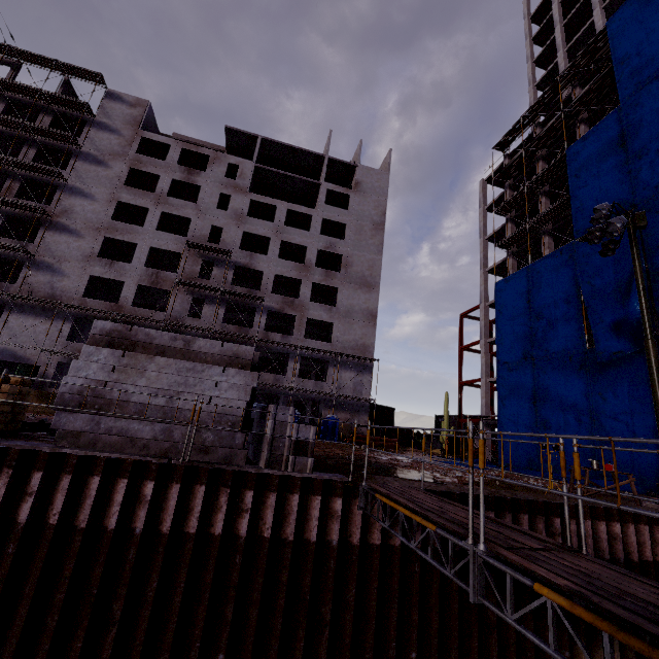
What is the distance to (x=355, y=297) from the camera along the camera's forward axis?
35.6 metres

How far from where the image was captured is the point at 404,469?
12711 mm

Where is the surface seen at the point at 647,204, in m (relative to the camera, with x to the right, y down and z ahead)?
(18.39, -7.24, 19.08)

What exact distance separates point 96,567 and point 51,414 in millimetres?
15627

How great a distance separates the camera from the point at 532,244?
29281 mm

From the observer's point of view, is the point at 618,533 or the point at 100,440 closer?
the point at 100,440

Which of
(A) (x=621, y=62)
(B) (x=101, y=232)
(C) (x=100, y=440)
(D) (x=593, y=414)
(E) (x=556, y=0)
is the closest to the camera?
(C) (x=100, y=440)

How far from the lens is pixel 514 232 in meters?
29.6

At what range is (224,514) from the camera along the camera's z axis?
270 inches

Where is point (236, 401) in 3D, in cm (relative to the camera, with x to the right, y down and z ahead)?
(-230, 177, 814)

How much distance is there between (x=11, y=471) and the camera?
244 inches

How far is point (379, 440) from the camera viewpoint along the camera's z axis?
29.3m

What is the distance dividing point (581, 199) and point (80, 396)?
3042 cm

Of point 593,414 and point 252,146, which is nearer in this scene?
point 593,414

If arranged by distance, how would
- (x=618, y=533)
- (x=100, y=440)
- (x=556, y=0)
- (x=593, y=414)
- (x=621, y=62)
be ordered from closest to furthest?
1. (x=100, y=440)
2. (x=618, y=533)
3. (x=593, y=414)
4. (x=621, y=62)
5. (x=556, y=0)

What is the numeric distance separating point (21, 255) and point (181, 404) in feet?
106

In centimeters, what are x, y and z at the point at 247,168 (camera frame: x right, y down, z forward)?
(-905, -1782, 3644)

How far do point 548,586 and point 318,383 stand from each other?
25.0 metres

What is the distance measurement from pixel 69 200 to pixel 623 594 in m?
41.5

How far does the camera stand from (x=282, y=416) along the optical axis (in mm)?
8148

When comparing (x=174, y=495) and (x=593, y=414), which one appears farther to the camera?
(x=593, y=414)

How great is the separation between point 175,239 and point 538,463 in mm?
36035

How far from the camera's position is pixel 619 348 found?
1864 cm
